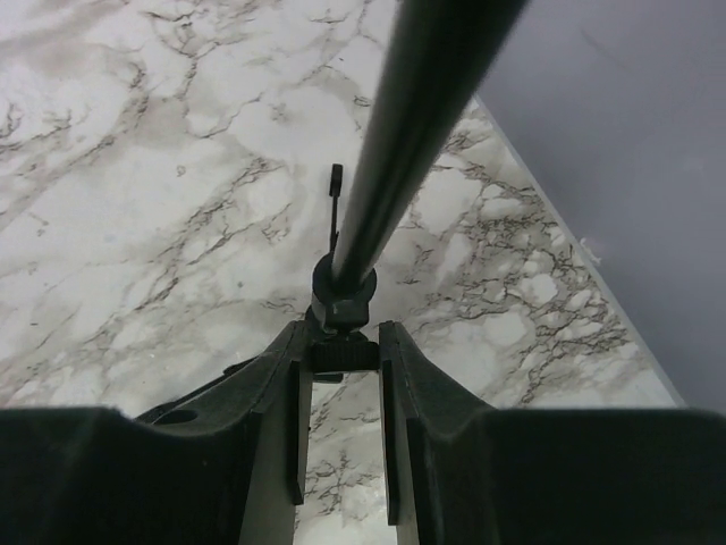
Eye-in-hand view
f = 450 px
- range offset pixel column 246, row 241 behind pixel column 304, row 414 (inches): 7
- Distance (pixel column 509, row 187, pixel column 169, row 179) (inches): 10
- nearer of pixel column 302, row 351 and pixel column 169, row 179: pixel column 302, row 351
